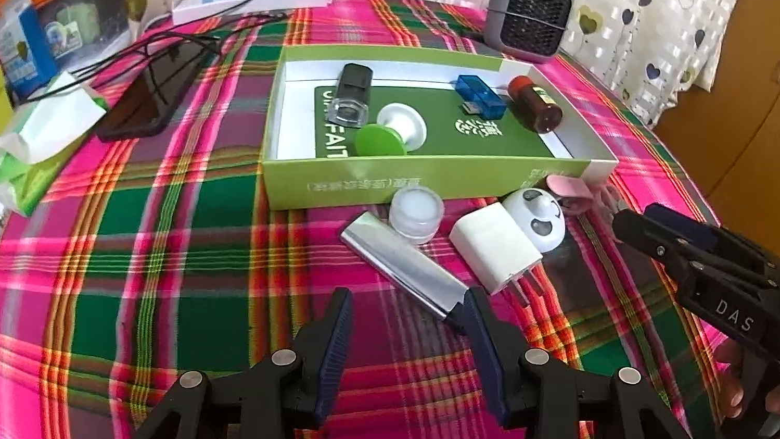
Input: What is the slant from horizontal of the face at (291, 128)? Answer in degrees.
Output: 2
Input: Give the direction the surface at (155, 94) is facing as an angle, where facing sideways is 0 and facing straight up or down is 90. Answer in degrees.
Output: 89
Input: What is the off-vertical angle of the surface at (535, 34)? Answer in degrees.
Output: 10
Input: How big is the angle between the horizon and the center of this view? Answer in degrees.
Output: 52
